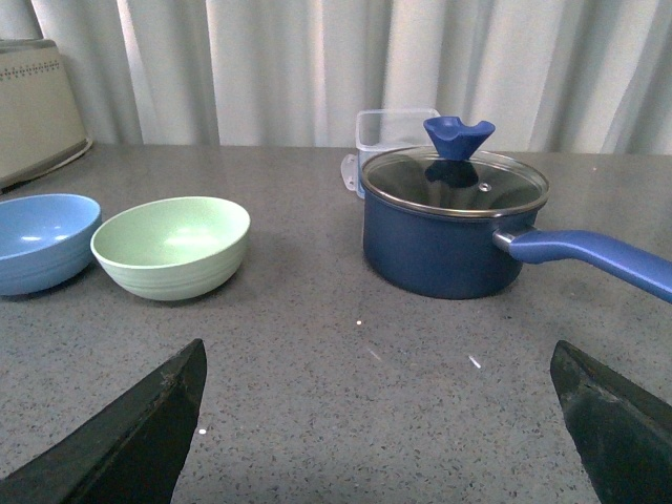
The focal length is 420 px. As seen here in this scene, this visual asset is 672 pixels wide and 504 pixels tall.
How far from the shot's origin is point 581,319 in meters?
0.355

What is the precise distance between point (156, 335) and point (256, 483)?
0.523 feet

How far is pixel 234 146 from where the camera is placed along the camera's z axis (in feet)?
2.613

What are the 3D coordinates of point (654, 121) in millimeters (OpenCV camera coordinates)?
(578, -247, 752)

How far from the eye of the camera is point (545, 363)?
31.2 centimetres

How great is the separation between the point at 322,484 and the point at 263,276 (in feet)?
0.716

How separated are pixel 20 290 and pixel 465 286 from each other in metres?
0.389

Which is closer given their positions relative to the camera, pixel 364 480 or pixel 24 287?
pixel 364 480

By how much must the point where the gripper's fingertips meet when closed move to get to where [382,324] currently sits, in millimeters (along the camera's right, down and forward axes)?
(31, 34, 250)

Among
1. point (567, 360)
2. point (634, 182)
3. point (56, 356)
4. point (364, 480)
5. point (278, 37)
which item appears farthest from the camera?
point (278, 37)

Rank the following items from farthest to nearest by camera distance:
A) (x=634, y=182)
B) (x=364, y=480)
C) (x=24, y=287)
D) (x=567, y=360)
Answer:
(x=634, y=182) → (x=24, y=287) → (x=364, y=480) → (x=567, y=360)

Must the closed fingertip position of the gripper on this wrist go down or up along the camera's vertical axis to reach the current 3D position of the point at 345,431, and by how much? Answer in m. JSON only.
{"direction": "down", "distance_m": 0.087}

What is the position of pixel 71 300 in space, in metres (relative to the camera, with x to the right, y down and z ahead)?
(-0.240, 0.040, 0.377)

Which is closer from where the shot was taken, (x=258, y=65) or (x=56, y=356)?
(x=56, y=356)

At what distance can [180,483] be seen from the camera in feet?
0.766

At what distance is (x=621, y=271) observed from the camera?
0.254 meters

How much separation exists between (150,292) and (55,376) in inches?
3.45

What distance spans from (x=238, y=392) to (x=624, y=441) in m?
0.250

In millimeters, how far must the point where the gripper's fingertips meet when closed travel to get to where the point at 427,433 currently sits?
189

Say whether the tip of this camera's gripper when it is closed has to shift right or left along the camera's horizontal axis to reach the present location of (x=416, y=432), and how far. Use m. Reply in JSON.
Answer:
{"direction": "right", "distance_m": 0.042}

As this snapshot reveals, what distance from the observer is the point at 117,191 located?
60.5 cm

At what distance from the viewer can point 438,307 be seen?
37.0 cm

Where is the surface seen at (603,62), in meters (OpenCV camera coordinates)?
(0.450, -0.329, 0.698)

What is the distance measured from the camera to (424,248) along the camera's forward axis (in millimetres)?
355

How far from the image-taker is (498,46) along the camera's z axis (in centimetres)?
67.6

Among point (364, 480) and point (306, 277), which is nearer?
point (364, 480)

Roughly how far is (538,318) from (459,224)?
0.111 metres
